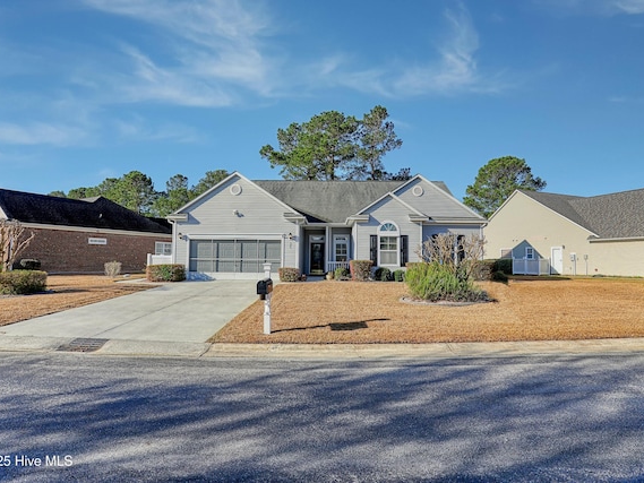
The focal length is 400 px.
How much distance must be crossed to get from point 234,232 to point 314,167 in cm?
1955

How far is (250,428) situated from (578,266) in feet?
104

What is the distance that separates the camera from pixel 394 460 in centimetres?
330

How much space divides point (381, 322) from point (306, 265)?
1482 centimetres

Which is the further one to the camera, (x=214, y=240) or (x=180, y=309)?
(x=214, y=240)

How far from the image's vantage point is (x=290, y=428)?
3978 millimetres

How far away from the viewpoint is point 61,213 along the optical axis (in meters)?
28.1

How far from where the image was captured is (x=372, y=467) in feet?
10.5

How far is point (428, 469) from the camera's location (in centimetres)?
314

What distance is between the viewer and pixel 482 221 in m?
21.4

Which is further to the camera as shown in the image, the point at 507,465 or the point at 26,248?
the point at 26,248

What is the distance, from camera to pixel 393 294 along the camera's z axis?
14.3 meters

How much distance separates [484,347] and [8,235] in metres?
17.4

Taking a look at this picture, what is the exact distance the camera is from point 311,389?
5.15 meters

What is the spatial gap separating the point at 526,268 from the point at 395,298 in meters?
22.3

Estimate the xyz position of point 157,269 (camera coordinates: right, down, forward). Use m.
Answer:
(-8.09, 1.39, 19.86)

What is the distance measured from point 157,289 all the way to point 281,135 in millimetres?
28833

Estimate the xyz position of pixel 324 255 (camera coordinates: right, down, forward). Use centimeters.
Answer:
(15, 82, 2413)

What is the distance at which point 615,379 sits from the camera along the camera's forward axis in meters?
5.51

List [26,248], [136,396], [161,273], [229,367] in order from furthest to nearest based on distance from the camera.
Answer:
[26,248]
[161,273]
[229,367]
[136,396]

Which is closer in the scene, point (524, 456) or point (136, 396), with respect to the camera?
point (524, 456)

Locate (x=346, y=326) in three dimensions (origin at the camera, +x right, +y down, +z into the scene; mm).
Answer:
(565, 1908, 8950)

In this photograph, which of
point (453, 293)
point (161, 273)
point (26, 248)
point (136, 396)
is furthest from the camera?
point (26, 248)
